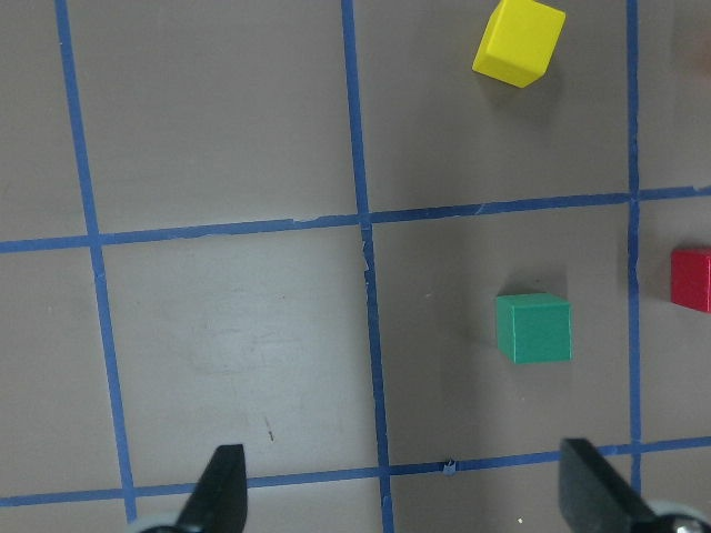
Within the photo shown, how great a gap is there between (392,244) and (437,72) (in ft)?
0.505

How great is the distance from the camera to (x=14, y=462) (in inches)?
18.96

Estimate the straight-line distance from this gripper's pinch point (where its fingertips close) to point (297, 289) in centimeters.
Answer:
31.6

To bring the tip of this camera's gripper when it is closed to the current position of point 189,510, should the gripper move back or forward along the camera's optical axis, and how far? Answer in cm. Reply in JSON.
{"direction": "back", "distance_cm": 4.8}

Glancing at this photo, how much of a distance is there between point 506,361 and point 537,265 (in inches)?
3.66

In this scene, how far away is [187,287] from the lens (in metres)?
0.464

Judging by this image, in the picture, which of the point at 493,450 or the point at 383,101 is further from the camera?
the point at 493,450

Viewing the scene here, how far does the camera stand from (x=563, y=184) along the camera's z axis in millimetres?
460

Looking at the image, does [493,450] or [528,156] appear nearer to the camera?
[528,156]

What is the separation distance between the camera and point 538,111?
45.1 centimetres

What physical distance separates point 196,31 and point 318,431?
371mm

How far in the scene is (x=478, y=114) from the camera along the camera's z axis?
1.479ft

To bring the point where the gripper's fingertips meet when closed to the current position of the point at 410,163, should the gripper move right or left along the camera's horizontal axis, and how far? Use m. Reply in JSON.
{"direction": "right", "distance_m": 0.034}

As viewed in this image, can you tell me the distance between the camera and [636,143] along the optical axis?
0.457 meters

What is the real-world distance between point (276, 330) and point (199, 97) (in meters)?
0.215

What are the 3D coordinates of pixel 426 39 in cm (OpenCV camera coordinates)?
(5.8, -19.7, 44.2)

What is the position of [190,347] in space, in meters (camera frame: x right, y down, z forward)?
(-0.154, 0.072, 0.471)

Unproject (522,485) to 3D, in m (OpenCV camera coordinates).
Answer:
(0.158, 0.209, 0.495)

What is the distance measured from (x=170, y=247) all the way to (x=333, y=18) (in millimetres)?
244

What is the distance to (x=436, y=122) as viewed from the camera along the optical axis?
1.479 feet

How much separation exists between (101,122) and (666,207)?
1.657ft

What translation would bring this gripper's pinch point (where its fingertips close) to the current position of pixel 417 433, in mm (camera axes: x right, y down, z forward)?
(43, 98, 326)

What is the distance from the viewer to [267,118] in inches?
17.61

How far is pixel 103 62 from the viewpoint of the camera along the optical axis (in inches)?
17.26

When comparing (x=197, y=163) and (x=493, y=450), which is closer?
(x=197, y=163)
